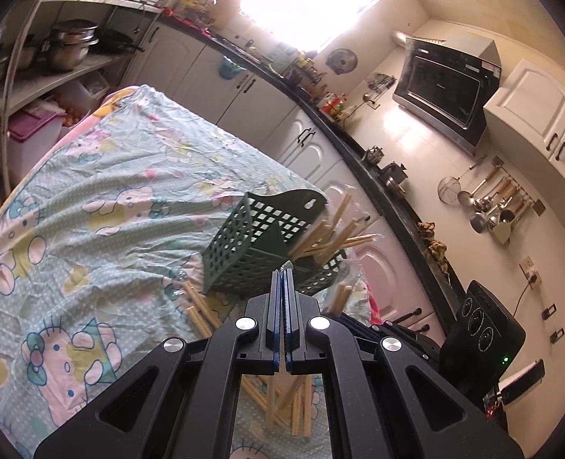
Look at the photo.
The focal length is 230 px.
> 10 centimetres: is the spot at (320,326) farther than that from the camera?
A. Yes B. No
B. No
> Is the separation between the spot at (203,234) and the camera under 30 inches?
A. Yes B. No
A. Yes
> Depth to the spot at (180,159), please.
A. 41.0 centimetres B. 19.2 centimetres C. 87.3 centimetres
A. 41.0 centimetres
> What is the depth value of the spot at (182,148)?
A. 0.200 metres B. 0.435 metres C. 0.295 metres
B. 0.435 metres
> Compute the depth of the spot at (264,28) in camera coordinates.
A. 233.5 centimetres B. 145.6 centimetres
B. 145.6 centimetres
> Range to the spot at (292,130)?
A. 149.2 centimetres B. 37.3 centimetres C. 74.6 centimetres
A. 149.2 centimetres
